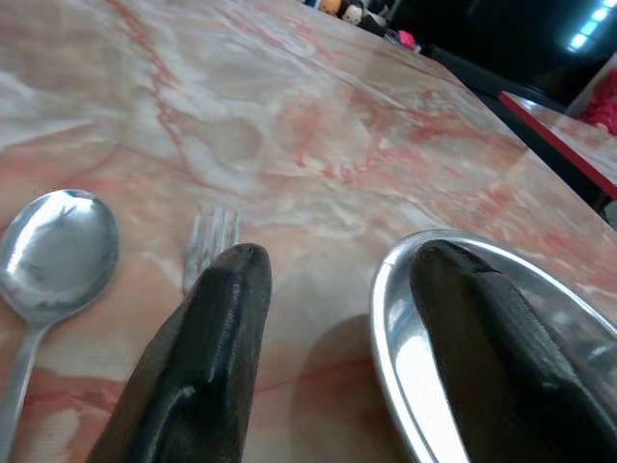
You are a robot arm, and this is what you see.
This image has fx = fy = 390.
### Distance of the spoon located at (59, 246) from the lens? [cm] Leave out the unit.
14.1

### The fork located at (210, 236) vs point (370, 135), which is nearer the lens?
fork located at (210, 236)

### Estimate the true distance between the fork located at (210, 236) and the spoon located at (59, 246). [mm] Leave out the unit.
71

